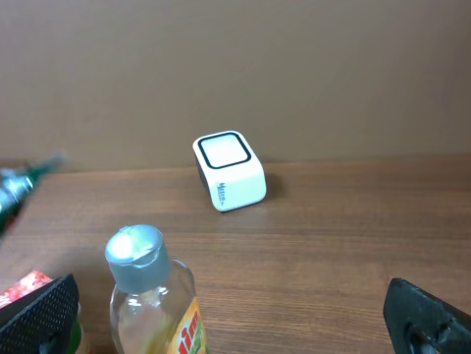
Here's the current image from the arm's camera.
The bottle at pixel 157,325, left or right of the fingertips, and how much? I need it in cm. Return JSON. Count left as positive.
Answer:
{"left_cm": 4.1}
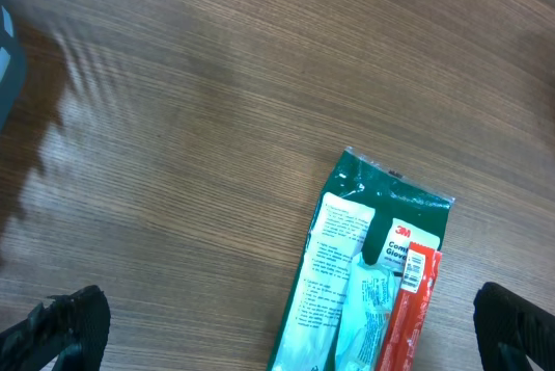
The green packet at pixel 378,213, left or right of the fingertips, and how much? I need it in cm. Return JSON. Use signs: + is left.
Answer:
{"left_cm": -7.3}
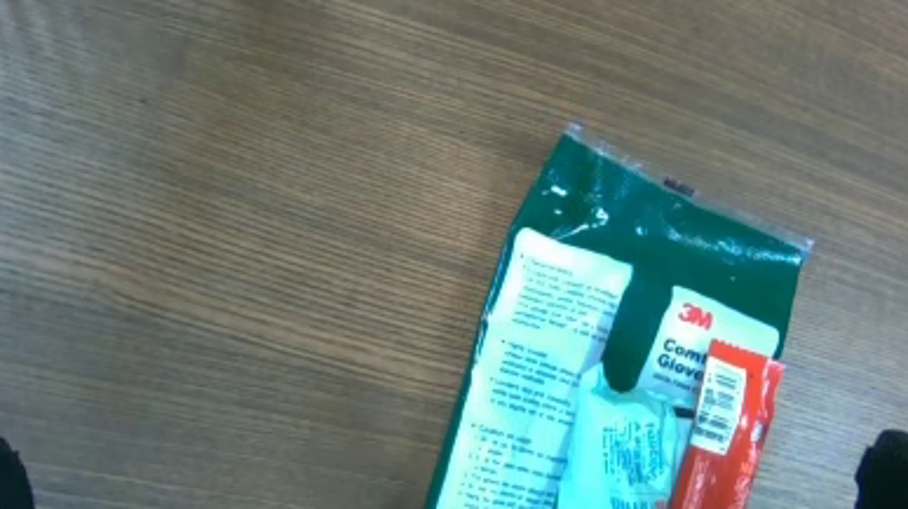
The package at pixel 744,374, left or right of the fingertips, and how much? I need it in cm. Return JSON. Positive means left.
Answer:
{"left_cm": -12.0}
